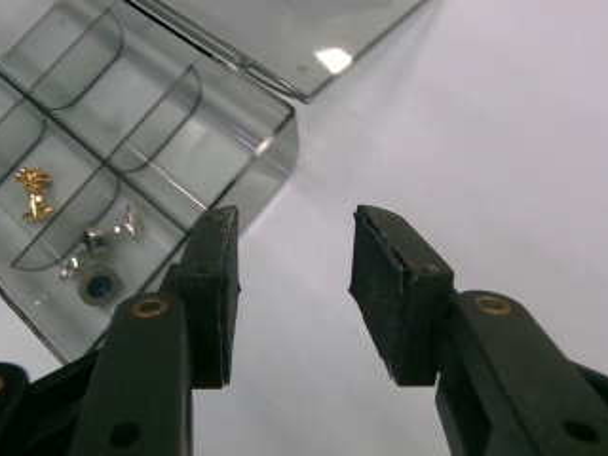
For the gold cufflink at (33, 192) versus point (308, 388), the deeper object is the gold cufflink at (33, 192).
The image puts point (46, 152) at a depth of 20.4 centimeters.
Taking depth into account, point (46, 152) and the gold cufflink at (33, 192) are 2.3 centimeters apart.
